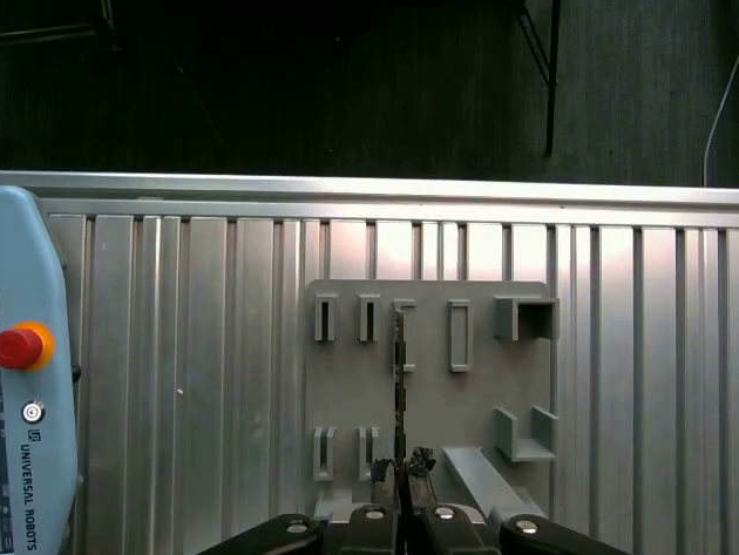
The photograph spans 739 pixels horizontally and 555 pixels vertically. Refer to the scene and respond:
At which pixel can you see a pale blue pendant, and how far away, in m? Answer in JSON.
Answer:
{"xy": [29, 386], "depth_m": 0.343}

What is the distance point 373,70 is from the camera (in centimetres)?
124.6

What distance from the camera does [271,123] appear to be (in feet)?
4.024

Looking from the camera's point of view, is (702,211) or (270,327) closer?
(270,327)

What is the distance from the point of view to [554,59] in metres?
1.084

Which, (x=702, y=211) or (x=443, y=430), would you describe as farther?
(x=702, y=211)

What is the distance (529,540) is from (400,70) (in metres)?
1.301

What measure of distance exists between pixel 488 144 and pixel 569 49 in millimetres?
360

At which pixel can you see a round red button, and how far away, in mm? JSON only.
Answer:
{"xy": [18, 347], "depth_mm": 326}

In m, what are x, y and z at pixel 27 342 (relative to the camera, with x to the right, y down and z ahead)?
(-0.244, 0.046, 0.328)

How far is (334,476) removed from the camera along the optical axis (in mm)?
384

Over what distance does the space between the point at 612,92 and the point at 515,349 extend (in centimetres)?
118.7

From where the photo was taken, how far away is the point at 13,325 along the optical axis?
0.342 metres

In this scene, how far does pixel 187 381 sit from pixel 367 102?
3.365ft

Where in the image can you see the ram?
[400,374]

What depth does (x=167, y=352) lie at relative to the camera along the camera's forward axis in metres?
0.387

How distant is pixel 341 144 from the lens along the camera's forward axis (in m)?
1.230

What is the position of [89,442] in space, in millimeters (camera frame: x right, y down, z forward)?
(-234, 138, 382)

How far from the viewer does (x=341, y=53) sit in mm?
1246

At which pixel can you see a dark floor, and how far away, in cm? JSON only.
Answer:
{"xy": [347, 80], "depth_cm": 124.1}

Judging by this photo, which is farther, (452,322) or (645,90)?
(645,90)
